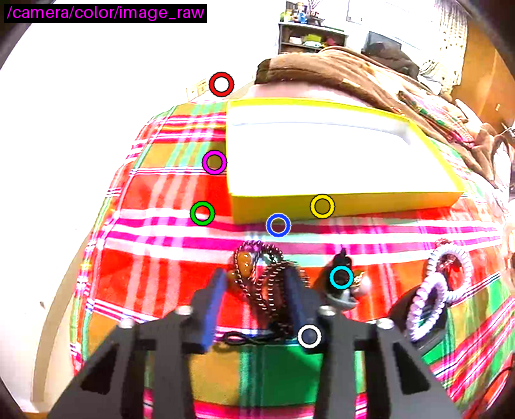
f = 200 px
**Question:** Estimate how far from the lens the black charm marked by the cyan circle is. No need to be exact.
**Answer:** 11 cm

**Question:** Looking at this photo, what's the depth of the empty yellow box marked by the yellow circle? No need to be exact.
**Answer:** 13 cm

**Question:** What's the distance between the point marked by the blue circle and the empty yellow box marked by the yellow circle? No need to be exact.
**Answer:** 3 cm

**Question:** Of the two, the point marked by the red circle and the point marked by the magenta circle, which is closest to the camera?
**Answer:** the point marked by the magenta circle

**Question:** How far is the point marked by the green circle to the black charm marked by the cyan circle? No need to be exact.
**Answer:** 11 cm

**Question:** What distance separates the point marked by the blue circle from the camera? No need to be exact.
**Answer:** 14 cm

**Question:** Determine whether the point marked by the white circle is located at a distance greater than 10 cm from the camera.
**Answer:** no

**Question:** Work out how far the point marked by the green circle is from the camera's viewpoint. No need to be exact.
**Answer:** 15 cm

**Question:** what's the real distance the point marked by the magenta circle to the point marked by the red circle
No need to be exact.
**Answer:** 124 cm

